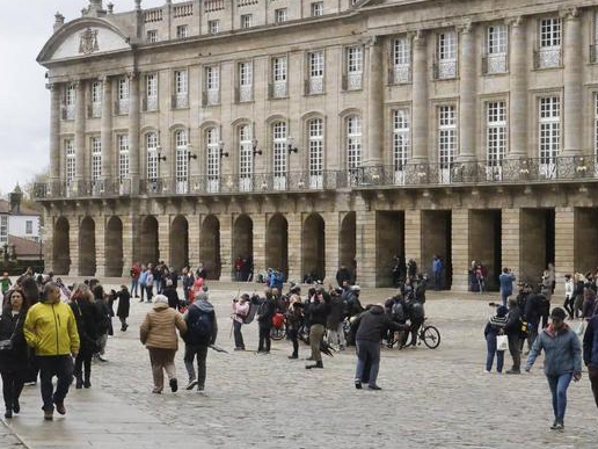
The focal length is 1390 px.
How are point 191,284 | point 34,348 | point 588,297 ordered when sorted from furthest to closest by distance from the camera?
point 191,284 > point 588,297 > point 34,348

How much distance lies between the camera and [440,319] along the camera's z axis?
42.5 m

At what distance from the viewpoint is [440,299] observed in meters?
52.8

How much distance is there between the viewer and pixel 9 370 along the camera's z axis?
16.3 m

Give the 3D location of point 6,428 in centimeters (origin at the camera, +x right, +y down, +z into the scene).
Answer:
(-334, 233, 1564)

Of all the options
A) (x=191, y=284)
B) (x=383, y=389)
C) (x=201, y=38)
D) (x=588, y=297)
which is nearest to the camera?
(x=383, y=389)

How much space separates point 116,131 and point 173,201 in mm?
6036

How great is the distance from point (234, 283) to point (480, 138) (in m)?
14.7

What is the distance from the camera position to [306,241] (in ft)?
223

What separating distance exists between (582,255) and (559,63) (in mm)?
7714

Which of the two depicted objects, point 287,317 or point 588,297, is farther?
point 588,297

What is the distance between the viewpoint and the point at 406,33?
61.6 metres

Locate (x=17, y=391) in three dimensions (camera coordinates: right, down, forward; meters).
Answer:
(-3.36, 2.00, 16.42)

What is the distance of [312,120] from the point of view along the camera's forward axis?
6696 cm

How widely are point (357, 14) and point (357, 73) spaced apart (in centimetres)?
284

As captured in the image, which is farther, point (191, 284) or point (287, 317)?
point (191, 284)

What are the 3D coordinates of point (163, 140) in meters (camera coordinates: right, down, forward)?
(-7.18, -4.45, 73.67)

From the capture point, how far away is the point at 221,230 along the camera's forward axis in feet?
232

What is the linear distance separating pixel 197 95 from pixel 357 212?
13093 millimetres

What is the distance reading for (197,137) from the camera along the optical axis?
72.2m

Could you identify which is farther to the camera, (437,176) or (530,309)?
(437,176)

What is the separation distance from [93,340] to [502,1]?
39579 millimetres

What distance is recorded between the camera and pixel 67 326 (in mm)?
16322
